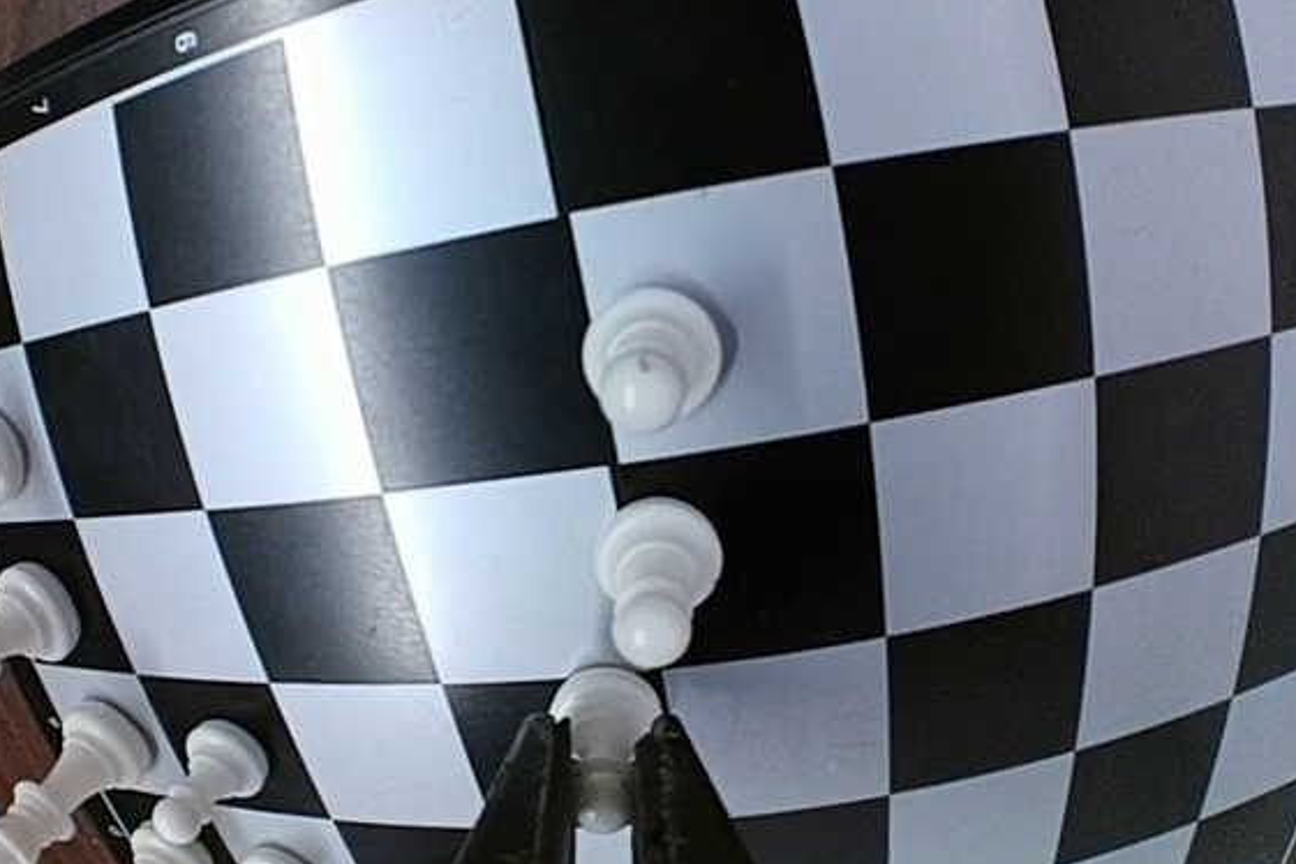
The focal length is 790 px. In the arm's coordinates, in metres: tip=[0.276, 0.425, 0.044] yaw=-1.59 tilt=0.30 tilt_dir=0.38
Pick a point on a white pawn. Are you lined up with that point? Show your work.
White pawn: pixel (659, 553)
Spot straight below the gripper: (604, 746)
Gap right in the image ≈ 0.006 m
Gap up in the image ≈ 0.027 m
Image right, in the arm's axes = (cos(yaw), sin(yaw)) = (cos(-1.59), sin(-1.59)) = (-0.019, -1.000)
Image up, in the arm's axes = (-sin(yaw), cos(yaw)) = (1.000, -0.019)
Move = gap right × image right + gap up × image up = 0.006 × (-0.019, -1.000) + 0.027 × (1.000, -0.019) = (0.027, -0.007) m
New position = tip + move = (0.276, 0.425) + (0.027, -0.007) = (0.303, 0.418) m
Distance to move = √(0.027² + (-0.007)²) = 0.028 m
Lined up (within 0.02 m)? 0.028 ≥ 0.02, so no
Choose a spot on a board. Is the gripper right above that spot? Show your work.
Board: pixel (936, 84)
Spot straight below the gripper: (604, 746)
Gap right in the image ≈ 0.040 m
Gap up in the image ≈ 0.083 m
Image right, in the arm's axes = (cos(yaw), sin(yaw)) = (cos(-1.59), sin(-1.59)) = (-0.019, -1.000)
Image up, in the arm's axes = (-sin(yaw), cos(yaw)) = (1.000, -0.019)
Move = gap right × image right + gap up × image up = 0.040 × (-0.019, -1.000) + 0.083 × (1.000, -0.019) = (0.082, -0.042) m
New position = tip + move = (0.276, 0.425) + (0.082, -0.042) = (0.358, 0.383) m
Distance to move = √(0.082² + (-0.042)²) = 0.092 m
Lined up (within 0.02 m)? 0.092 ≥ 0.02, so no
